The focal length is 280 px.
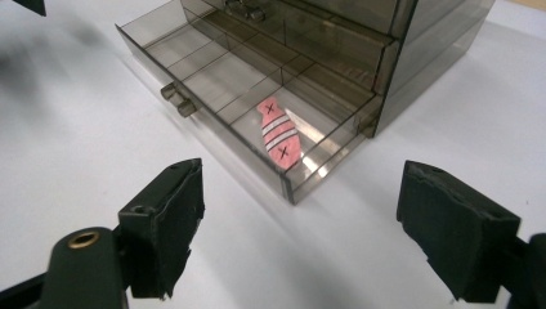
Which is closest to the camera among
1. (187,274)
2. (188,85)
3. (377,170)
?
(187,274)

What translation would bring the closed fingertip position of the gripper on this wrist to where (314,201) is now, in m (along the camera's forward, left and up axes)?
(0.053, -0.016, -0.021)

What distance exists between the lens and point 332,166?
0.18 metres

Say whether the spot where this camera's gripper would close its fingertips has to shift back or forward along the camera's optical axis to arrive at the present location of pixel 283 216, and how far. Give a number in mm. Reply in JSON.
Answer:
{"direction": "forward", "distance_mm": 49}

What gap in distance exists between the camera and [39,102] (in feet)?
0.81

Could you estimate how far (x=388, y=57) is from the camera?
0.14 m

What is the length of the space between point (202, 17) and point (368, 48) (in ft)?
0.60

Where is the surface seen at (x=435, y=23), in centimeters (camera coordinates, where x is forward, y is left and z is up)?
(14.5, -8.6, 6.8)

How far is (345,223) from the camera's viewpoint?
156 mm

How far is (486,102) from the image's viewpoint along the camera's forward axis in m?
0.20

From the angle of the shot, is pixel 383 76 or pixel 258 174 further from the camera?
pixel 258 174

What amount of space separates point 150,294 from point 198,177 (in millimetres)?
35

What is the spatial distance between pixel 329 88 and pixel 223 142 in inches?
3.23

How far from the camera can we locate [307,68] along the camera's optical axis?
0.20 m

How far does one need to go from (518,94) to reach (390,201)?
0.14m

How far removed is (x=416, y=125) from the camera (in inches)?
7.58

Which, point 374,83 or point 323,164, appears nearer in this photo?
point 374,83

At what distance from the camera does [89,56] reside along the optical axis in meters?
0.28

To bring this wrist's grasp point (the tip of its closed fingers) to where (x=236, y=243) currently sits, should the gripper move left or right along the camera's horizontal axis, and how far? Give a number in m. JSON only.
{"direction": "left", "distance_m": 0.029}

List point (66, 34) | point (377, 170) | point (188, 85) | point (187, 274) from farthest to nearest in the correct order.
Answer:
1. point (66, 34)
2. point (188, 85)
3. point (377, 170)
4. point (187, 274)

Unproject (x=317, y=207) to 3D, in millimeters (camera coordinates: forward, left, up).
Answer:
(163, -26, -31)

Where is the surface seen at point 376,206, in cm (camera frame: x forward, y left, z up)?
(16.0, -6.0, -3.0)

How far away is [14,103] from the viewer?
249mm

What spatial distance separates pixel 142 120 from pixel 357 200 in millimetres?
170

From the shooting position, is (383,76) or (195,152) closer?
(383,76)

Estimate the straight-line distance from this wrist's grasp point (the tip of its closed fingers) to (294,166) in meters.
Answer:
0.04

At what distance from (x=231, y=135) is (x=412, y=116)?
0.13 metres
